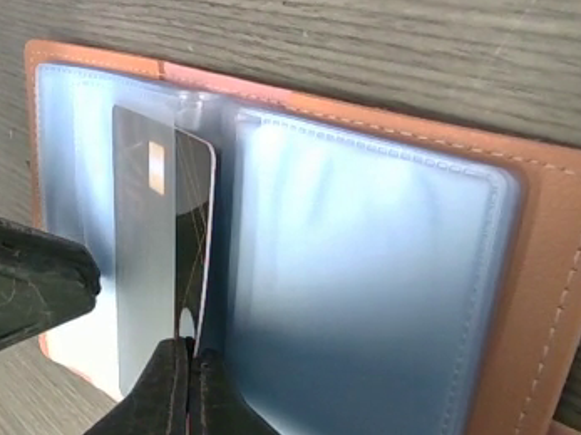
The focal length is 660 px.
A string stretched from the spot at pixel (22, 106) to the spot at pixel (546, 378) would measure 17.7 cm.
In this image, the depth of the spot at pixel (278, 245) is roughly 13.1 cm.
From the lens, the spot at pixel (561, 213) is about 9.7 cm away.
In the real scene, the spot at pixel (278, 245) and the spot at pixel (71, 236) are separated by 8.6 cm, point to point.
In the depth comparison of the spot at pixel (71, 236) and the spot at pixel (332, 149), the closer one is the spot at pixel (332, 149).
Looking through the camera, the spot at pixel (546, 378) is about 10.2 cm away.
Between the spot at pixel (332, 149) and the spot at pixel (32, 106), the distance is 12.3 cm.
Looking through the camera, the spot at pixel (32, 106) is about 20.1 cm away.
